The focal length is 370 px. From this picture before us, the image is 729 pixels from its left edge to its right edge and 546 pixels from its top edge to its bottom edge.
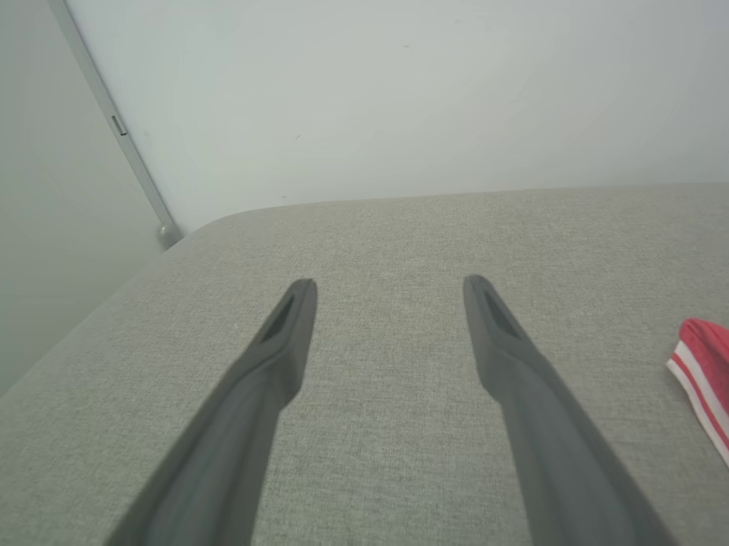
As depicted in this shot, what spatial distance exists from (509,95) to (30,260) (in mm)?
793

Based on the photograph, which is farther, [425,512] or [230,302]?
[230,302]

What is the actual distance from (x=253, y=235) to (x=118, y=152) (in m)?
0.49

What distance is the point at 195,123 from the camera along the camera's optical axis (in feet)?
2.35

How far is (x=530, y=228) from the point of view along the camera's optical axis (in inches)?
13.41

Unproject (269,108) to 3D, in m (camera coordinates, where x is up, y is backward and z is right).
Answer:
(0.288, -0.658, -0.164)

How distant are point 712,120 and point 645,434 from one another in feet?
1.86

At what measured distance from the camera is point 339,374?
241 millimetres

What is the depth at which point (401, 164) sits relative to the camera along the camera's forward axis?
0.65 m

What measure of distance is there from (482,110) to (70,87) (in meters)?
0.70

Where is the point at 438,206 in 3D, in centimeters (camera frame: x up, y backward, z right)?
(8.1, -43.7, 9.0)

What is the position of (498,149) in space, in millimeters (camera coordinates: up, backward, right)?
(206, -583, 221)

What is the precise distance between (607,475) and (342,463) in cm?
16.7

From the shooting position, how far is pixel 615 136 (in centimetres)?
52.2

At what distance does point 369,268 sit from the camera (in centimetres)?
33.2

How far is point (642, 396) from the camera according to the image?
0.601ft

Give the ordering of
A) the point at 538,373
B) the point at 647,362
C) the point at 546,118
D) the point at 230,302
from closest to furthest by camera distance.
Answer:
the point at 538,373, the point at 647,362, the point at 230,302, the point at 546,118

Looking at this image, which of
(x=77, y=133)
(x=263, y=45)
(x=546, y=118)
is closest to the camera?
(x=546, y=118)

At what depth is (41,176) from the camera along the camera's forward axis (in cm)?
63.4

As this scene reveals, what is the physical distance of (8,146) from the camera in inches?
23.19

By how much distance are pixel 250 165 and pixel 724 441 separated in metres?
0.76

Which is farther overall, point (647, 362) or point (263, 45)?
point (263, 45)
